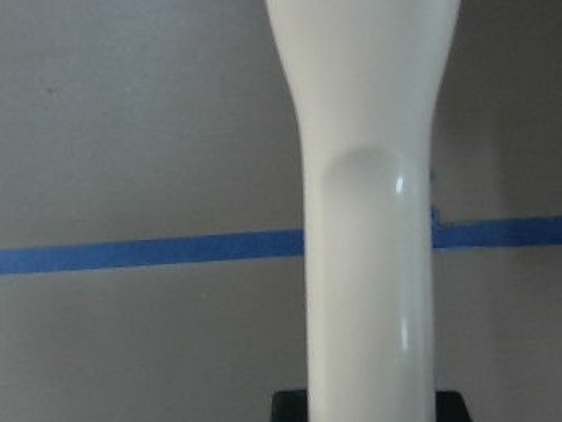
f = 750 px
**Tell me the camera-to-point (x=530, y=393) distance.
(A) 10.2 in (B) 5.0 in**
(A) 10.2 in

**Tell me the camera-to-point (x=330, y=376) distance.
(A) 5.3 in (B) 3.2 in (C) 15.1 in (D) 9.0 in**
(A) 5.3 in

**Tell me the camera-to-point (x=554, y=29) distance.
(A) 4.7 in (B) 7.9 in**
(B) 7.9 in

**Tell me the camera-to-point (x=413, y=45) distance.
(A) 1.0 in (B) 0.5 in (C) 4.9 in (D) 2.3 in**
(C) 4.9 in

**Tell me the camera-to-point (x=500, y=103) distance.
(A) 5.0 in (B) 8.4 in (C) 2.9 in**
(B) 8.4 in

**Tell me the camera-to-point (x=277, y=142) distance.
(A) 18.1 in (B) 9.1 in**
(B) 9.1 in

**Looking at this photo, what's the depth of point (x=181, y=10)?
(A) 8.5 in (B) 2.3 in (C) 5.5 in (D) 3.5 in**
(A) 8.5 in

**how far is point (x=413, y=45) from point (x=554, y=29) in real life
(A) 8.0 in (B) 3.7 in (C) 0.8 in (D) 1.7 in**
(B) 3.7 in

